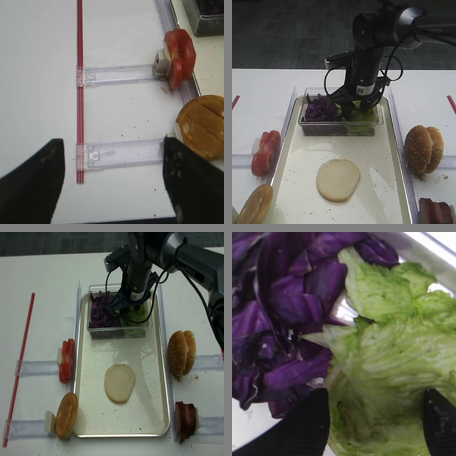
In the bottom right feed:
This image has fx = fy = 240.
lateral delta fingertips to the ruffled light-green lettuce at [414, 374]
Give it in inches.
Answer:
Close to 0.7 inches to the right.
